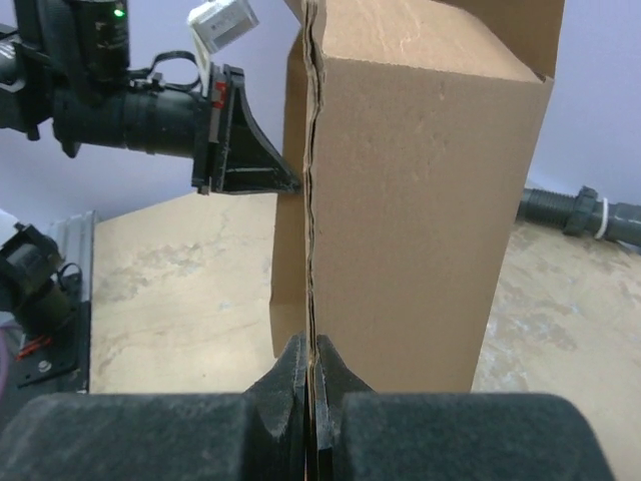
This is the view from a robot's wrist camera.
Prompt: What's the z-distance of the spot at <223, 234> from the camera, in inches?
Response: 28.5

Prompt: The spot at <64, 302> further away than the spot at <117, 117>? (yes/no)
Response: Yes.

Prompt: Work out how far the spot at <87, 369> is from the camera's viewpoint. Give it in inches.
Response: 21.0

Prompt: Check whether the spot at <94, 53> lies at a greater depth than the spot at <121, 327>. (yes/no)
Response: No.

